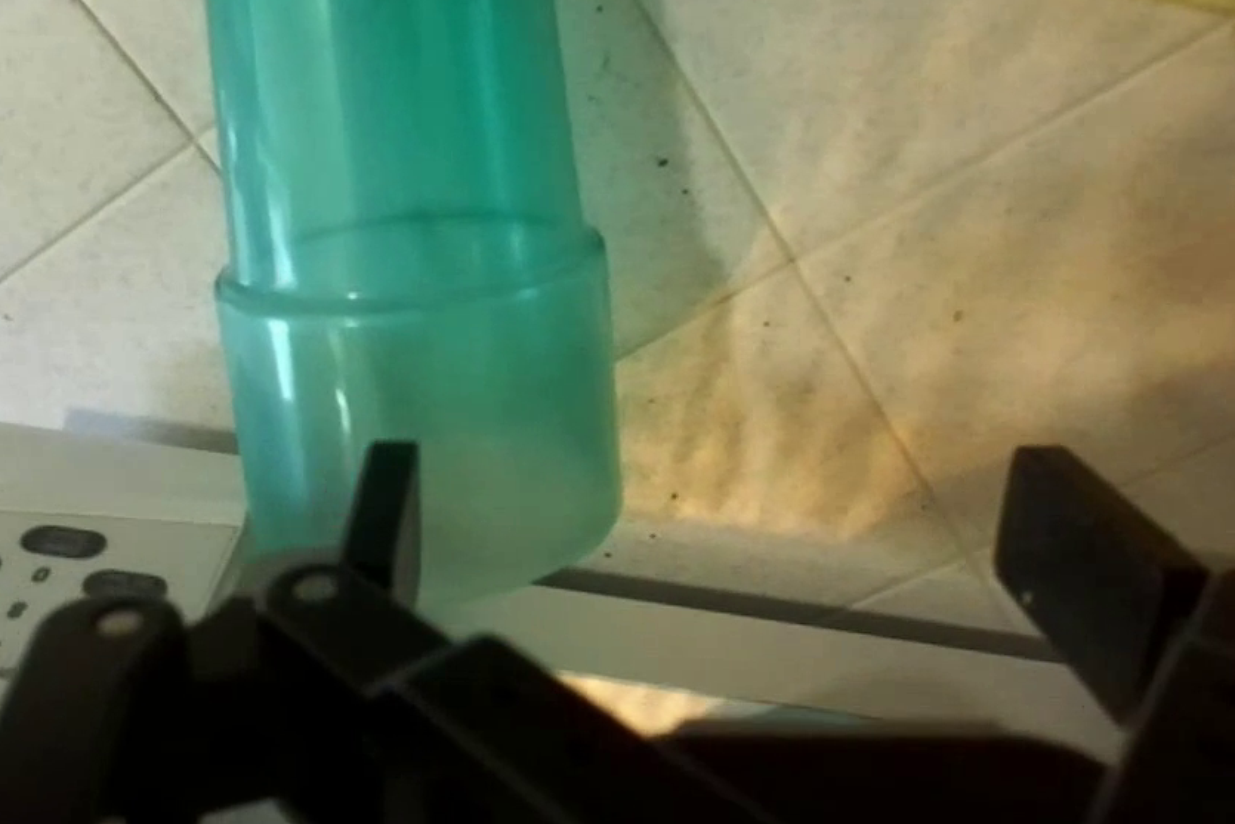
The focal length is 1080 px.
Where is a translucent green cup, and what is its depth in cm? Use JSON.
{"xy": [404, 126], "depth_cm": 20.0}
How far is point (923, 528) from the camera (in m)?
0.31
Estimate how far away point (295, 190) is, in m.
0.20
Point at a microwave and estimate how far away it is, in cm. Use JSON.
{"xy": [77, 472], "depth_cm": 27.5}
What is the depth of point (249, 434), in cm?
22.5
